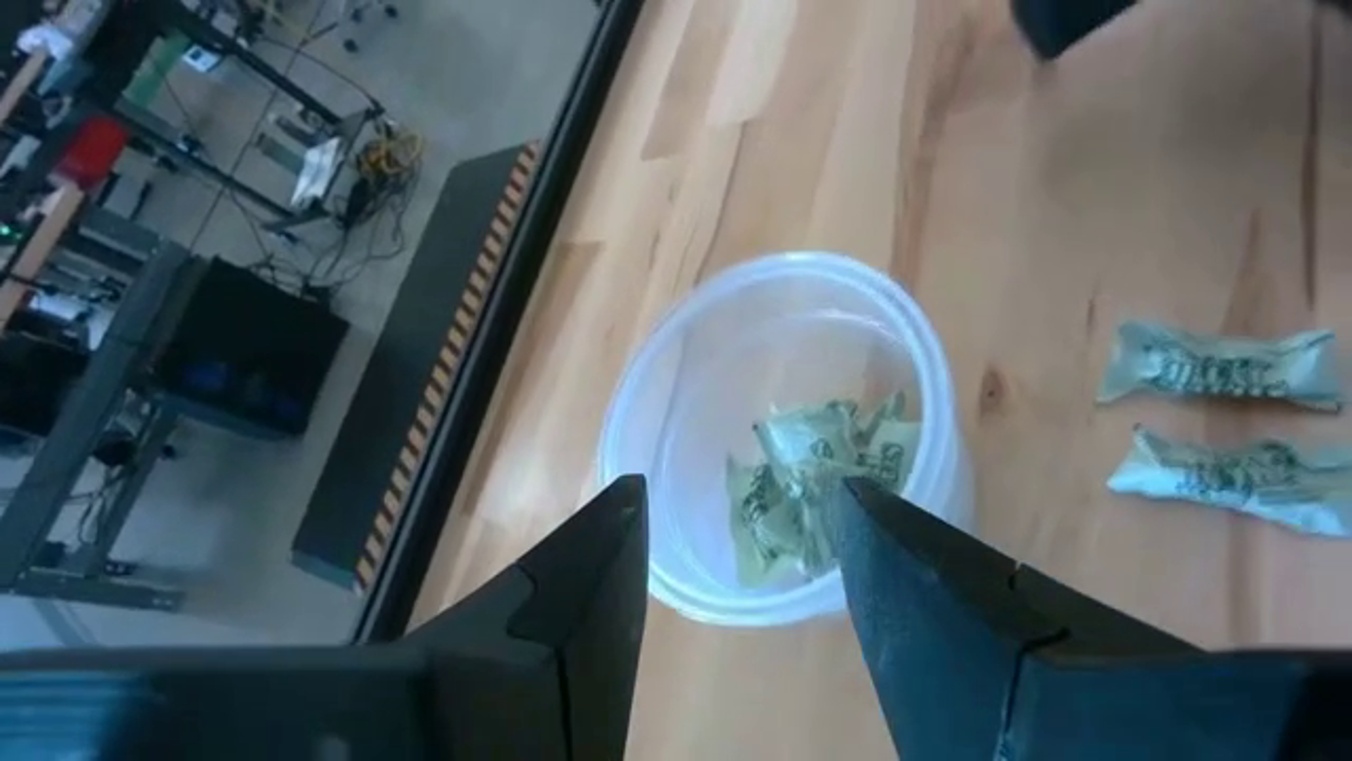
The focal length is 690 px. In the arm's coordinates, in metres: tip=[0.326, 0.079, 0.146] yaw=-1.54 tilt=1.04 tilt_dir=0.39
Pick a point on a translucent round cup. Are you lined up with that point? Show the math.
Translucent round cup: at (799, 330)
Where the gripper would land if it went straight down: (960, 667)
Offset right in the picture ~ -0.015 m
Offset up in the picture ~ 0.095 m
Picture right, in the arm's axes = (cos(yaw), sin(yaw)) = (cos(-1.54), sin(-1.54)) = (0.031, -1.000)
Picture up, in the arm's axes = (-sin(yaw), cos(yaw)) = (1.000, 0.031)
Move = offset right * picture right + offset up * picture up = -0.015 * (0.031, -1.000) + 0.095 * (1.000, 0.031) = (0.095, 0.018) m
Target = tip + move = (0.326, 0.079) + (0.095, 0.018) = (0.421, 0.097) m
Length of the move = sqrt(0.095**2 + 0.018**2) = 0.097 m
Lined up (within 0.02 m)? 0.097 >= 0.02, so no
